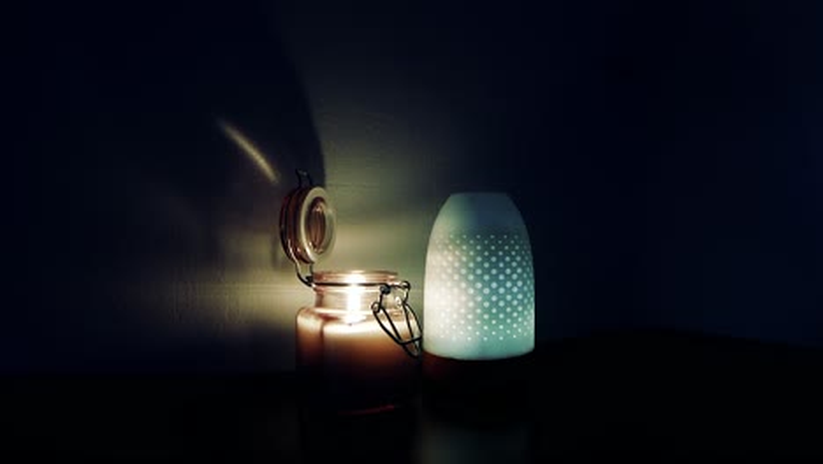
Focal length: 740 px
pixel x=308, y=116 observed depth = 23.7 inches
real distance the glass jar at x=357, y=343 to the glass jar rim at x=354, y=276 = 2.3 inches
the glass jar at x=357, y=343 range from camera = 20.2 inches
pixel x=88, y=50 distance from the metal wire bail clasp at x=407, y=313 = 12.0 inches
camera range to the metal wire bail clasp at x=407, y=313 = 20.8 inches
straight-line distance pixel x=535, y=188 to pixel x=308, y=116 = 9.4 inches
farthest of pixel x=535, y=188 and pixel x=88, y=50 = pixel x=535, y=188
